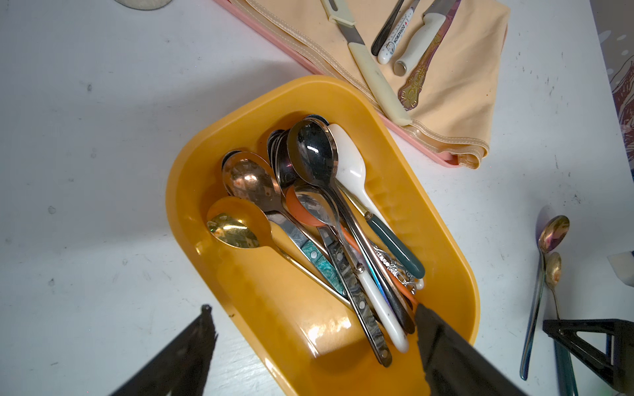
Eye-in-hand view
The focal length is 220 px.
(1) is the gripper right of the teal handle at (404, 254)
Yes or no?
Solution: No.
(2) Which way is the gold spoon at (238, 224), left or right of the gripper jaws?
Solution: Left.
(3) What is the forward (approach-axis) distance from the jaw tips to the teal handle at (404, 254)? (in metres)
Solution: 0.109 metres.
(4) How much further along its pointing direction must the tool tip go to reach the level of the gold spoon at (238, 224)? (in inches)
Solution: 3.2 inches.
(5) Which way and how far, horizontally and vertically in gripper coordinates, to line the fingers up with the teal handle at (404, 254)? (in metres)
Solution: 0.088 metres right, then 0.062 metres down.
